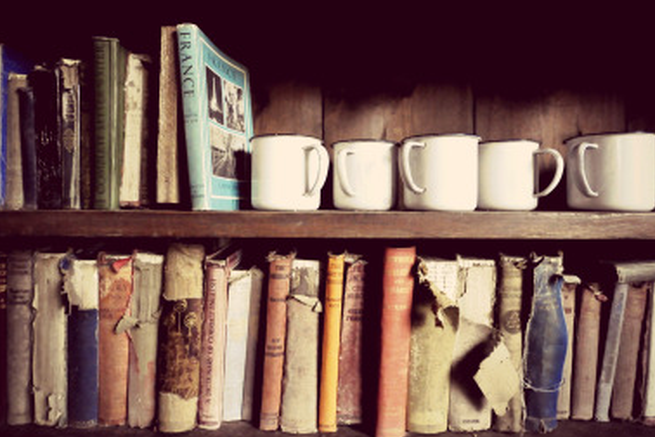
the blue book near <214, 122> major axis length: 217 mm
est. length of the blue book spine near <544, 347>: 200 mm
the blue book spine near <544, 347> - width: 46 mm
